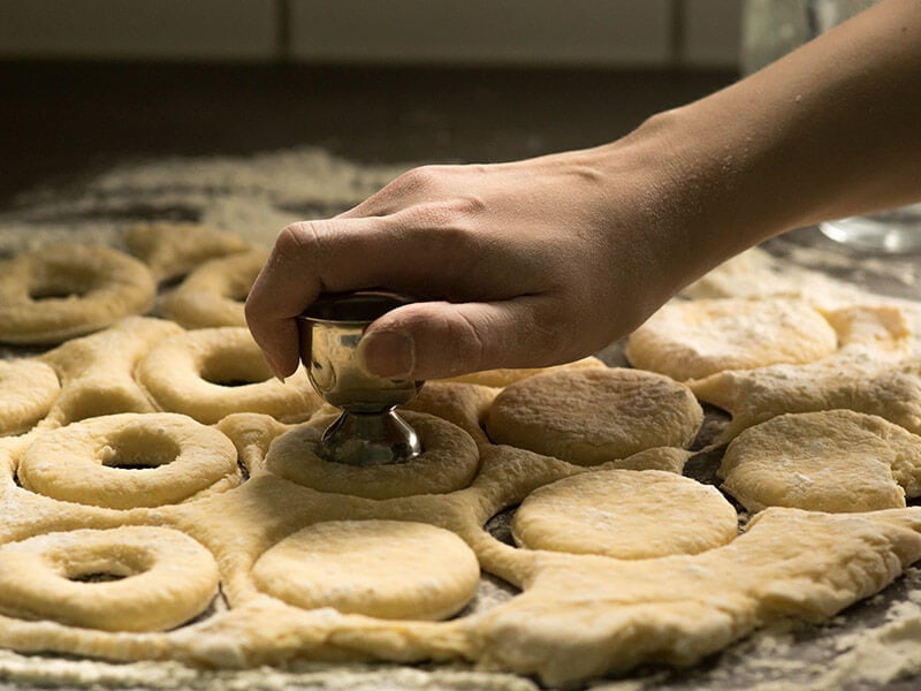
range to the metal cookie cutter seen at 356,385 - 74 cm
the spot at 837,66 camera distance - 85 cm
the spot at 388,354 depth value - 71 cm
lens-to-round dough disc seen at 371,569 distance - 69 cm
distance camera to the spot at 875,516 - 73 cm
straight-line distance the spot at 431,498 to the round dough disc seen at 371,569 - 6 cm
